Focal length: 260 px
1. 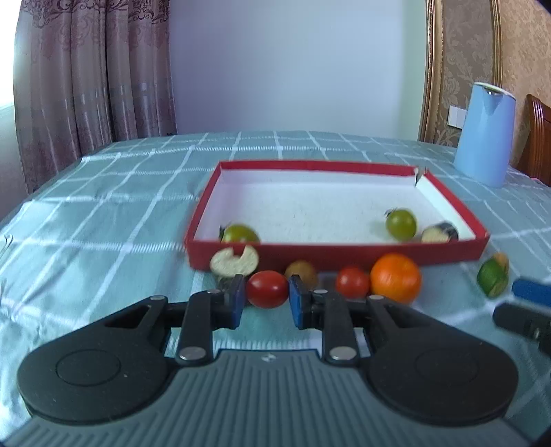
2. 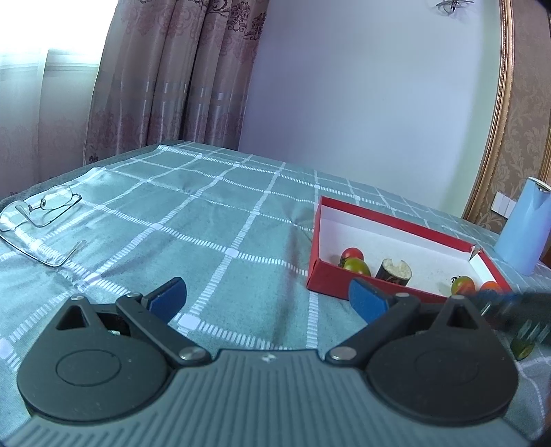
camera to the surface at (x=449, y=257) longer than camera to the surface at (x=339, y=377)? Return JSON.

{"answer": true}

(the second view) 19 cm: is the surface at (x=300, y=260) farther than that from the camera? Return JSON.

{"answer": true}

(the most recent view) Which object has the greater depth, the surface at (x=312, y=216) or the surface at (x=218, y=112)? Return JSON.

{"answer": "surface at (x=218, y=112)"}

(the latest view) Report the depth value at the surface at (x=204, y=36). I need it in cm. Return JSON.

{"answer_cm": 82.0}

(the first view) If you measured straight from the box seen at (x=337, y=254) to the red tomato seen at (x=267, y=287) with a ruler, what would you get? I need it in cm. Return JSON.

{"answer_cm": 8.6}

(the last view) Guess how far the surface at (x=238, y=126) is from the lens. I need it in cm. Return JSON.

{"answer_cm": 133.1}

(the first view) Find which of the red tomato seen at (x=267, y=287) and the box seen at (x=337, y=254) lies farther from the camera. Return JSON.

{"answer": "box"}

